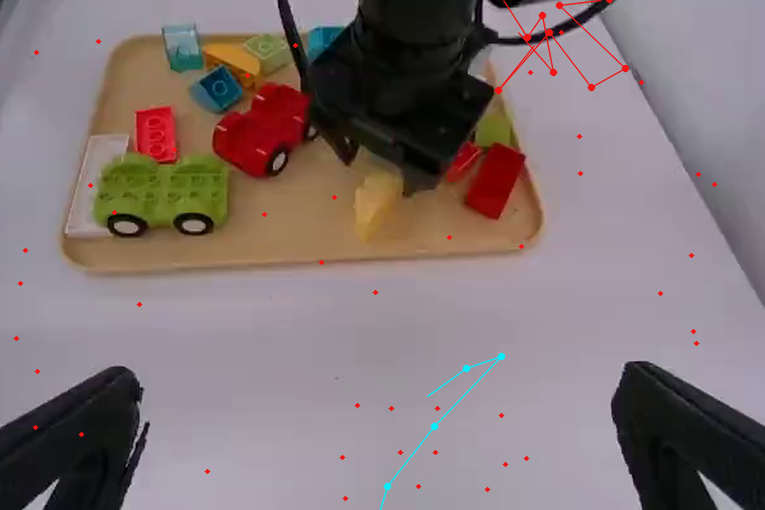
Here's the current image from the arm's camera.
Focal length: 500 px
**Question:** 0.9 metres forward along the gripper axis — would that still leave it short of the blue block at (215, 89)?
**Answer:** Nope.

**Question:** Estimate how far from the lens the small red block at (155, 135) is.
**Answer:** Roughly 0.432 metres.

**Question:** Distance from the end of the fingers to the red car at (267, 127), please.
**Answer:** Around 0.359 metres, I'd say.

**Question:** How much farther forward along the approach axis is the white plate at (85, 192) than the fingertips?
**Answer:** Close to 0.287 metres.

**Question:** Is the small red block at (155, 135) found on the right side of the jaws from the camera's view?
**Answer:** Nope.

